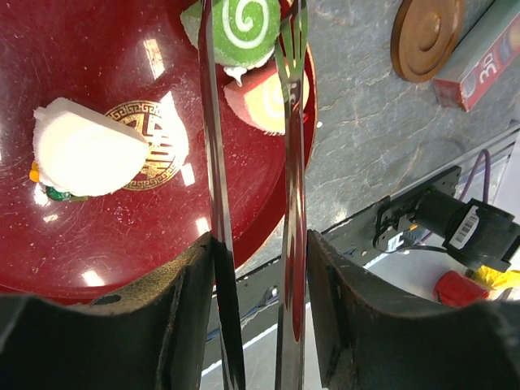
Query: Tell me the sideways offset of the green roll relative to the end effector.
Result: Left by 9 millimeters.
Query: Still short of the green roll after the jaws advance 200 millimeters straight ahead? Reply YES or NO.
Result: NO.
